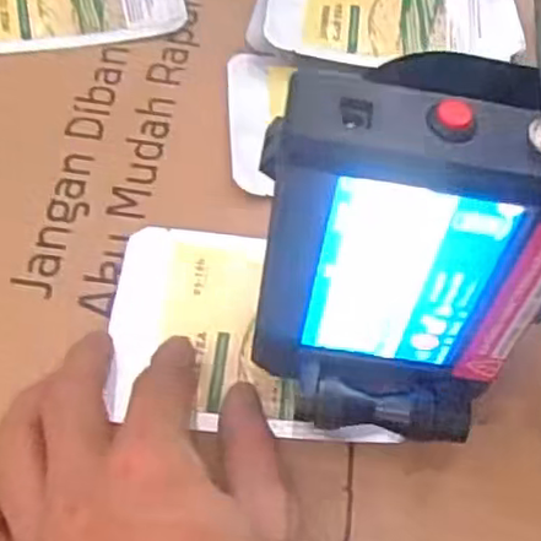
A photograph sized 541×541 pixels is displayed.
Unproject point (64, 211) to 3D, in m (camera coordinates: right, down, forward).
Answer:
(-0.092, -0.027, 0.364)

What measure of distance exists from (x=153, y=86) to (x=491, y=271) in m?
0.228

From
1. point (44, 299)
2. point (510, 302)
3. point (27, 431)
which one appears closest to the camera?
point (510, 302)

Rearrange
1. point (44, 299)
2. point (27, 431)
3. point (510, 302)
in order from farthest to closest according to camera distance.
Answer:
point (44, 299) > point (27, 431) > point (510, 302)

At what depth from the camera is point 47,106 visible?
1.292 feet

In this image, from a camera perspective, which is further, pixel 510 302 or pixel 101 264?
pixel 101 264

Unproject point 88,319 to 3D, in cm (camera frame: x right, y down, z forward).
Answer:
(-7.5, 2.0, 33.8)

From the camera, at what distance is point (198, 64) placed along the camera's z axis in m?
0.411

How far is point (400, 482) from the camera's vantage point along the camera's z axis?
31.1 cm

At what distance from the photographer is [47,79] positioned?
402mm

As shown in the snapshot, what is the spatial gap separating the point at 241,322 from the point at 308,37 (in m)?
0.156

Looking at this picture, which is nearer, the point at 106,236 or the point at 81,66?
the point at 106,236

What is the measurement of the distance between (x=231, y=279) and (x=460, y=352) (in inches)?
4.43

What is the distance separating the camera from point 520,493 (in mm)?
309

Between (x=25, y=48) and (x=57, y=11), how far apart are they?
1.15 inches

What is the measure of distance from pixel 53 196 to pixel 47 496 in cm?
15.6

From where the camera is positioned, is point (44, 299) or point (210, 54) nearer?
point (44, 299)

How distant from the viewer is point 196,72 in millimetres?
409

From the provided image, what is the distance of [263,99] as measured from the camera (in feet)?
1.291

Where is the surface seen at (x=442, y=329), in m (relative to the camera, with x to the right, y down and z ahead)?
(0.060, 0.021, 0.271)

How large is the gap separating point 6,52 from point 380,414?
0.872ft

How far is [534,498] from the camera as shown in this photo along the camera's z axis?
0.308 meters

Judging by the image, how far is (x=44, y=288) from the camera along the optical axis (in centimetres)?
34.5
